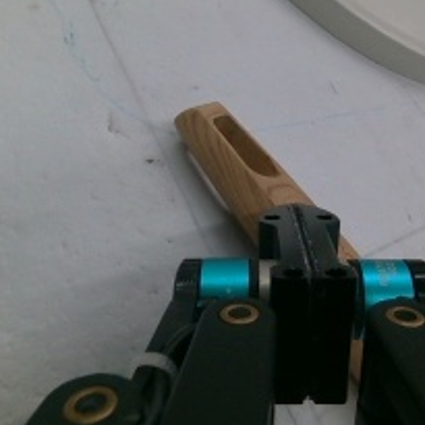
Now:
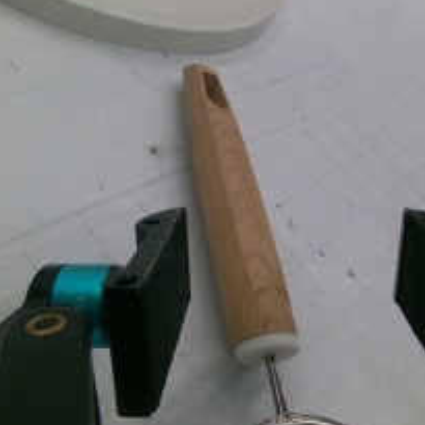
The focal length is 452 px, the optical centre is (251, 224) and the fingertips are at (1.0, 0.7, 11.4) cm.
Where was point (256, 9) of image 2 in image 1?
out of view
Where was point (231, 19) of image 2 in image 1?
out of view
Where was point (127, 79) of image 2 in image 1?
[412, 112]
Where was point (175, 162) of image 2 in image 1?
out of view
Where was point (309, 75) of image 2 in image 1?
out of view
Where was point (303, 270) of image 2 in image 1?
out of view
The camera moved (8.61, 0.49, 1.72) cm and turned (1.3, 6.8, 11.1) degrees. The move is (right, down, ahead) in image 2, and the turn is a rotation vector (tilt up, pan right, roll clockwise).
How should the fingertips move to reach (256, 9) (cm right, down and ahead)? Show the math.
In image 1: out of view, so can't triangulate
Depth ≈ 24.0 cm
Right of the camera = (x - centre x) × depth / focal length = (256 - 251) × 24.0 / 452 = 0.3 cm
Down from the camera = (y - centre y) × depth / focal length = (9 - 224) × 24.0 / 452 = -11.4 cm
From the fingertips = (right, down, depth) - fingertips = (0.3, -11.4, 24.0) - (1.0, 0.7, 11.4) = (-0.7, -12.1, 12.6) cm
Is that point where the fingertips would close? no
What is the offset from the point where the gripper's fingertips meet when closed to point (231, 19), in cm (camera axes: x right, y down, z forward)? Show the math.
In image 1: out of view, so can't triangulate
Depth ≈ 22.3 cm
Right of the camera = (x - centre x) × depth / focal length = (231 - 251) × 22.3 / 452 = -1.0 cm
Down from the camera = (y - centre y) × depth / focal length = (19 - 224) × 22.3 / 452 = -10.1 cm
From the fingertips = (right, down, depth) - fingertips = (-1.0, -10.1, 22.3) - (1.0, 0.7, 11.4) = (-2.0, -10.8, 10.9) cm
Is that point where the fingertips would close? no
